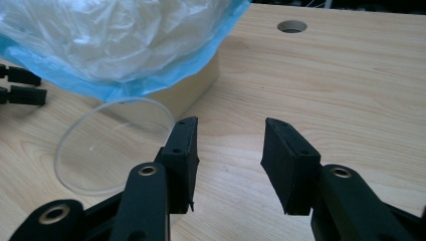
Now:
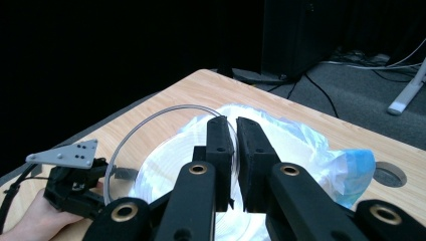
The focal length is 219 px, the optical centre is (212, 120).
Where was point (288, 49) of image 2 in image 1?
out of view
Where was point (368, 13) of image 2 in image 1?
out of view
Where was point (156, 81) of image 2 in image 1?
hidden
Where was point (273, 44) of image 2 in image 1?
out of view
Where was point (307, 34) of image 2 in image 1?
out of view
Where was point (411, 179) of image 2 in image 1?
[310, 25]
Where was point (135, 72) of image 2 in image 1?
hidden
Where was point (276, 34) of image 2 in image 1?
out of view
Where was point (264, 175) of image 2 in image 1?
on the gripper
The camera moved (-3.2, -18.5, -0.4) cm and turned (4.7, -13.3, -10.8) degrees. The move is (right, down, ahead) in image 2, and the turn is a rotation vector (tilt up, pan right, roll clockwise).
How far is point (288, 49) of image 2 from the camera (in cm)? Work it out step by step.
Match in image 1: out of view, so can't triangulate
Depth by eye: about 154.0 cm
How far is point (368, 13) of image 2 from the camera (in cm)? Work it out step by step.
Match in image 1: out of view, so can't triangulate
Depth by eye: about 170.2 cm
